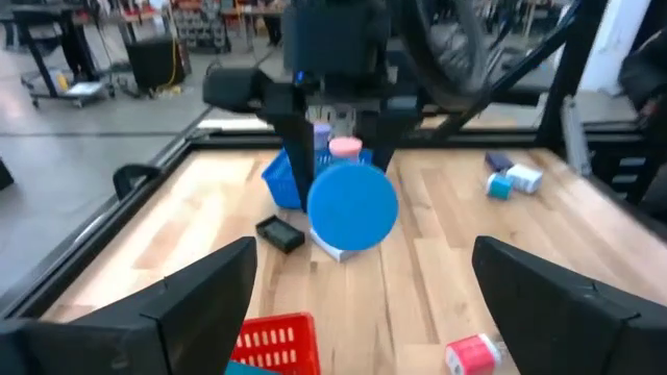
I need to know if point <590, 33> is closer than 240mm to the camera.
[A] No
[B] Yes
[A]
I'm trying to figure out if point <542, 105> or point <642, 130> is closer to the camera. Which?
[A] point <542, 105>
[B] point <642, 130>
[B]
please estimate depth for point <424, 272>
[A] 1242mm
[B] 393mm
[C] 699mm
[B]
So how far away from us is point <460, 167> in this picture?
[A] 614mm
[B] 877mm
[A]
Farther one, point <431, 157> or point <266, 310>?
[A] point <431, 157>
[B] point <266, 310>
[A]
